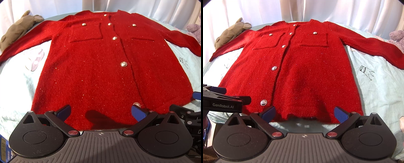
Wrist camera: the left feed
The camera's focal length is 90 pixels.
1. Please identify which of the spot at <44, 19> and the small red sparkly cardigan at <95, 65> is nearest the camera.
the small red sparkly cardigan at <95, 65>
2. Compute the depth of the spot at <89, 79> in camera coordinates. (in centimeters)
19.9cm
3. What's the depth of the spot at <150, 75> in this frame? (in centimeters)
20.9cm
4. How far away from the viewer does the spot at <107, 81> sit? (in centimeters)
19.9cm
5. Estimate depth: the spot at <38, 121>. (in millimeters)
63mm
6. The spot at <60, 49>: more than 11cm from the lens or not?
yes
